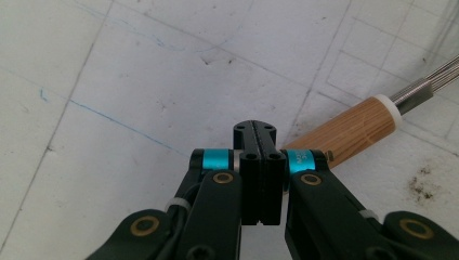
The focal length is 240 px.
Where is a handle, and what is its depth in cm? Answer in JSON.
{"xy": [368, 121], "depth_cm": 10.8}
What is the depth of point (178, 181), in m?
0.14
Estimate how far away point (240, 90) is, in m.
0.14
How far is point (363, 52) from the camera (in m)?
0.13
